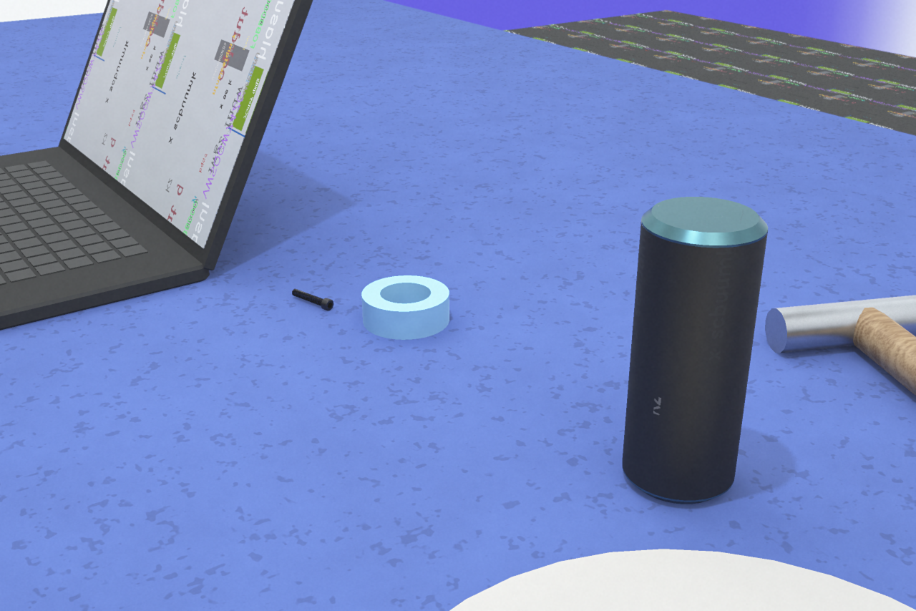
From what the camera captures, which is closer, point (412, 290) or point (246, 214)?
point (412, 290)

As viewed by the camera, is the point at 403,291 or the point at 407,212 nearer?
the point at 403,291

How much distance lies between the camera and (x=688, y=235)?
42.2cm

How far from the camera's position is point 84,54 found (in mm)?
1408

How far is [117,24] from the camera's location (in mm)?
915

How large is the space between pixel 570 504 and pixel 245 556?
0.15m

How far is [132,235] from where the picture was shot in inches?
29.79

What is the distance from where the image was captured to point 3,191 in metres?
0.84

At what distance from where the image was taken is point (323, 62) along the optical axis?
4.463ft

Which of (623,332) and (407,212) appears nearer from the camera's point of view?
(623,332)

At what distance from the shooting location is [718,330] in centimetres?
43.5

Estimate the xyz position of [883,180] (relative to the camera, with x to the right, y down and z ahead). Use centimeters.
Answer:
(37.5, -11.0, 90.9)

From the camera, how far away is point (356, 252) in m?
0.76

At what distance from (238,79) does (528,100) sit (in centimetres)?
51.5

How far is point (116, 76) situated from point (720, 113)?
0.62 m

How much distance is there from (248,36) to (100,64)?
270mm

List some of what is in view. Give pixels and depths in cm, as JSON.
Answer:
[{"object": "bolt", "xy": [314, 299], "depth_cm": 67.0}, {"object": "can", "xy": [691, 346], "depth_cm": 43.8}]

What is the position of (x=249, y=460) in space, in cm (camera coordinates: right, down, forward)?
(-10.3, 7.7, 51.0)
